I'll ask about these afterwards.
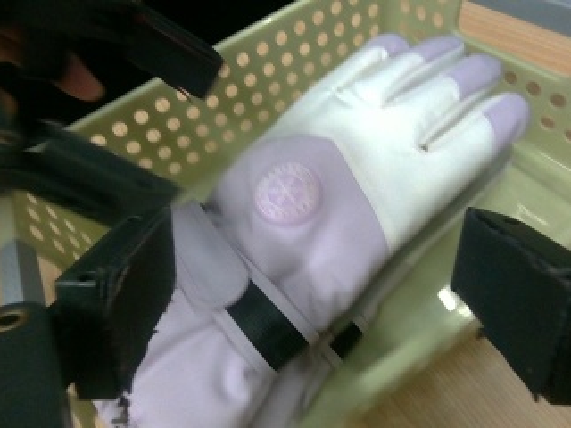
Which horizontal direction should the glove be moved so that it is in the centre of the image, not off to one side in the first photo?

left

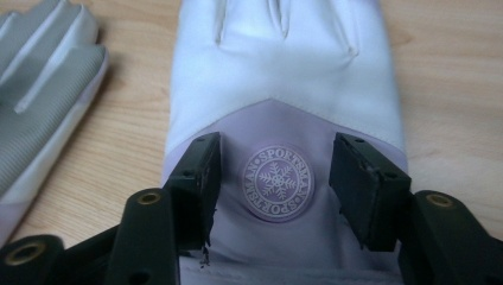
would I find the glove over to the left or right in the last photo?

left

